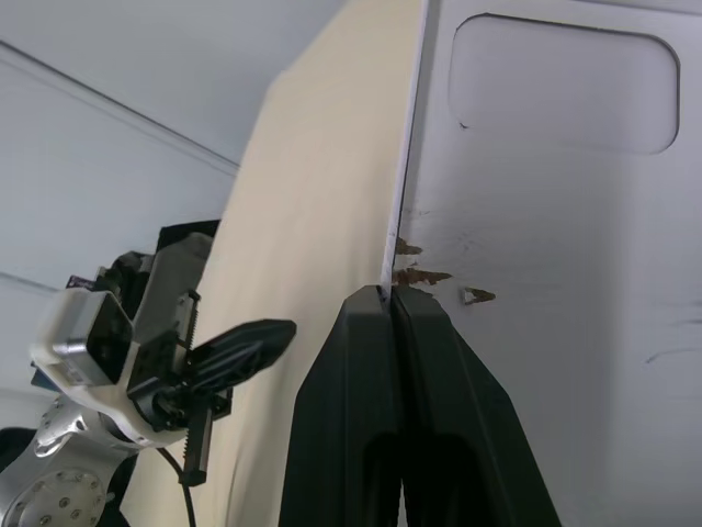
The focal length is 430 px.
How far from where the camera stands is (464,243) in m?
0.120

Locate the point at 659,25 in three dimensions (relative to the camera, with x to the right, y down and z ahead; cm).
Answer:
(10.6, -8.0, 14.4)

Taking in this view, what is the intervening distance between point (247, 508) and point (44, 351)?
22.0 centimetres

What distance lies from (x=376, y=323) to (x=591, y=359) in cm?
6.9

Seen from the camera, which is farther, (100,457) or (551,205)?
(100,457)

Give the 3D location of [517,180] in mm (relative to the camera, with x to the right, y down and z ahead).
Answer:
(51, -24, 127)

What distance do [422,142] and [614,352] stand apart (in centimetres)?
7.5

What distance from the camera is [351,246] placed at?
1.193ft

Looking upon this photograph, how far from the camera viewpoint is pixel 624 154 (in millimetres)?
127

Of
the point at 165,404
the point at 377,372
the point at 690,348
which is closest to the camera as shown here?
the point at 377,372

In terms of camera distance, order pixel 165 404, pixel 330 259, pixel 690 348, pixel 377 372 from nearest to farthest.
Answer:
pixel 377 372 → pixel 690 348 → pixel 165 404 → pixel 330 259

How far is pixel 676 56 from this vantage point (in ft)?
0.452

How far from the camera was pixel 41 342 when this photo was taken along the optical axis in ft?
0.651

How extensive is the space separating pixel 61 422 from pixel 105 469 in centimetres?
4.6

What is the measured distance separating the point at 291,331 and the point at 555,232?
16.5 centimetres

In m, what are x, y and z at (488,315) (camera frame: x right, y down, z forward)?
(0.039, 0.014, 0.117)

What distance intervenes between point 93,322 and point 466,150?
189 millimetres

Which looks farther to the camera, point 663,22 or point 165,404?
point 165,404

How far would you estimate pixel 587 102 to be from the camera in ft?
0.442

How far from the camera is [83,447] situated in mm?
264

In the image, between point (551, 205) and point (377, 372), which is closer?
point (377, 372)

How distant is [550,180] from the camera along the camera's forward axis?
0.411ft

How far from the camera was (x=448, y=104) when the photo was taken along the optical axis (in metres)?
0.130
